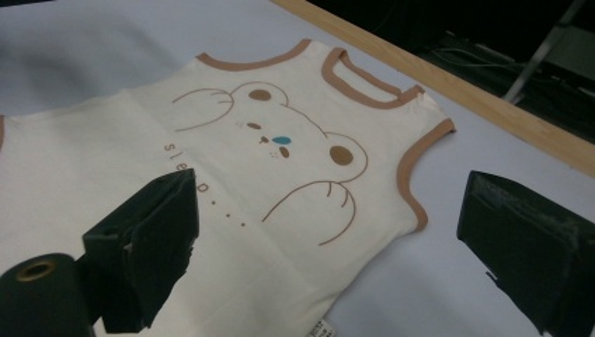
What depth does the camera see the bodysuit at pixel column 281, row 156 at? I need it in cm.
I'd say 25.7 cm.
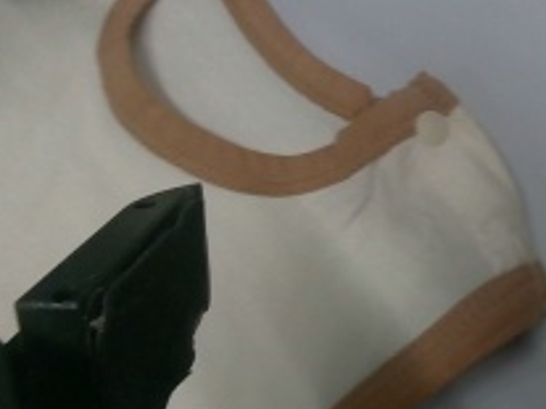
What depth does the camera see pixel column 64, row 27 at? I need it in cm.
I'd say 19.4 cm.
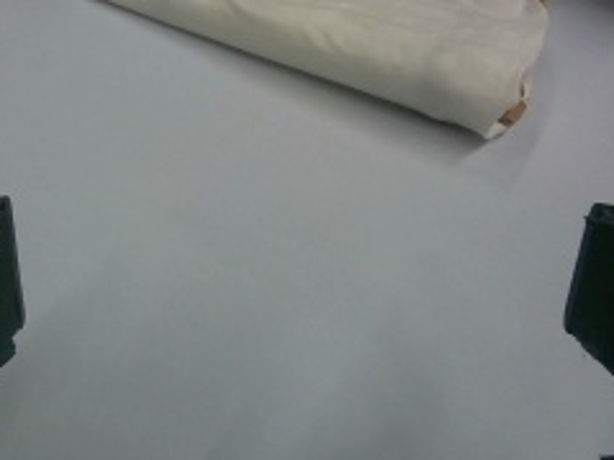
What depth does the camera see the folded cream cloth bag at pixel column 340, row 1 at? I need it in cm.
I'd say 26.2 cm.
